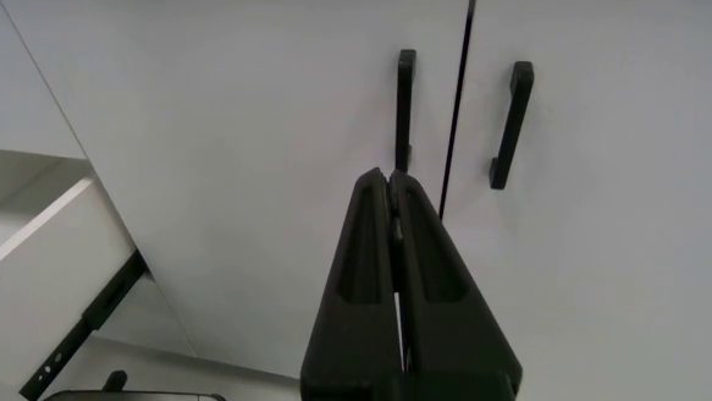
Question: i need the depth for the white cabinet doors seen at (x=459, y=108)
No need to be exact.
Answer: Estimated at 33 centimetres.

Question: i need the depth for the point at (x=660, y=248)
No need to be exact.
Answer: Estimated at 39 centimetres.

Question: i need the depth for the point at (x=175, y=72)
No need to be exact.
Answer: Estimated at 35 centimetres.

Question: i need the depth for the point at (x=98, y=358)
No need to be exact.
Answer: Estimated at 78 centimetres.

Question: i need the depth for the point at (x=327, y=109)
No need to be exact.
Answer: Estimated at 35 centimetres.

